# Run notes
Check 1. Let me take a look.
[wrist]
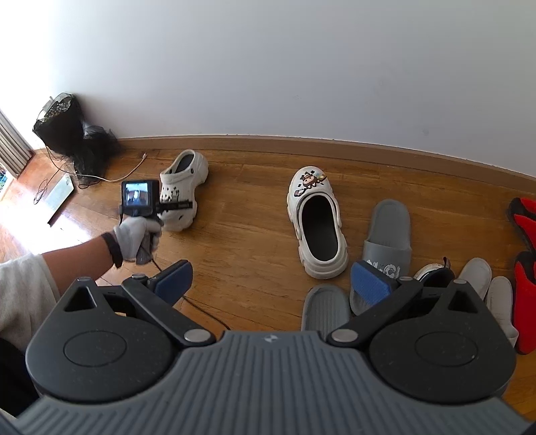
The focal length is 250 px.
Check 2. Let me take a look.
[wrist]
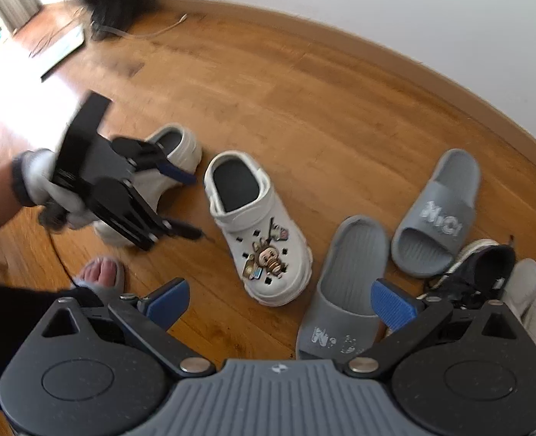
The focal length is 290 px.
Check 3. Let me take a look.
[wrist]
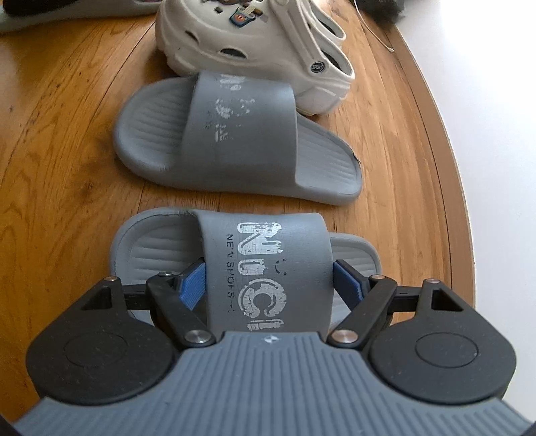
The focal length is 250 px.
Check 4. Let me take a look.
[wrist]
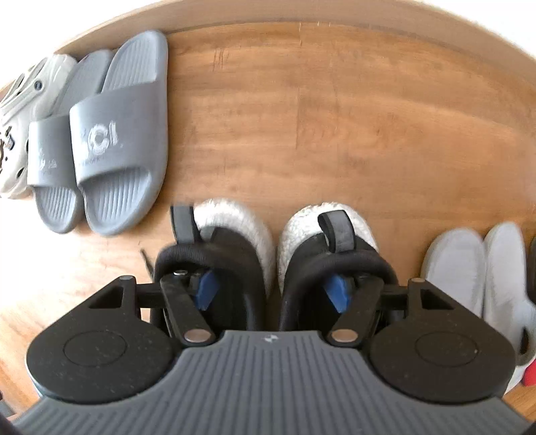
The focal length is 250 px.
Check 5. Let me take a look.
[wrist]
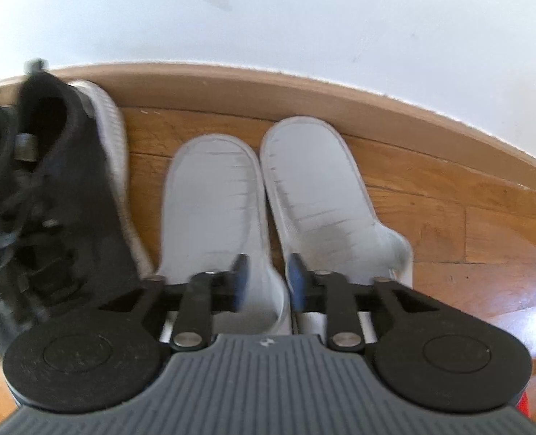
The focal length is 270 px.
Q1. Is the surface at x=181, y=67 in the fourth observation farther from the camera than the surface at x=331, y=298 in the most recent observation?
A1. yes

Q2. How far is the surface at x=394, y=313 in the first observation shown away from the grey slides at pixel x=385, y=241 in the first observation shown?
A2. 43.7 cm

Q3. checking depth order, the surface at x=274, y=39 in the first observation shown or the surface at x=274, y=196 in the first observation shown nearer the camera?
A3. the surface at x=274, y=39 in the first observation shown

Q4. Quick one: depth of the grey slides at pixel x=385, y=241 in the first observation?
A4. 45.9 cm

